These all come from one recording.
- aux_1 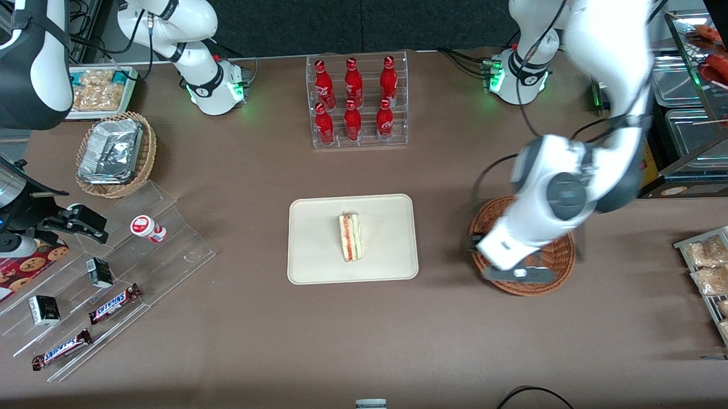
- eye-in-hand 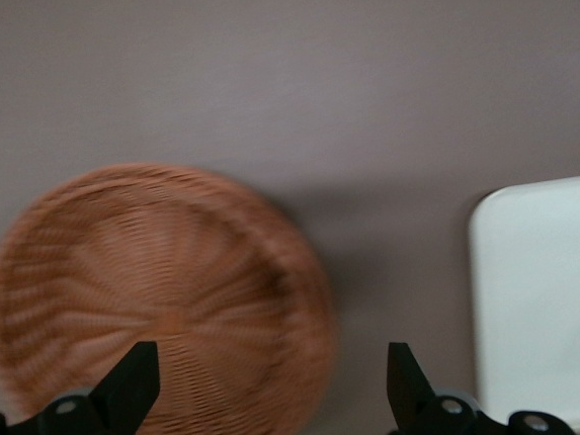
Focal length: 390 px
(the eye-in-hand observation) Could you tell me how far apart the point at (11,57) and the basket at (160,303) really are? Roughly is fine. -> approximately 25 centimeters
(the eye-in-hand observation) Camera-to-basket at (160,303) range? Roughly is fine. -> approximately 37 centimeters
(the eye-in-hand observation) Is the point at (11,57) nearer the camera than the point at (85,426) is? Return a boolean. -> false
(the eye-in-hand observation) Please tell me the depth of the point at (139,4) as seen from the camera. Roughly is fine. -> approximately 34 centimeters
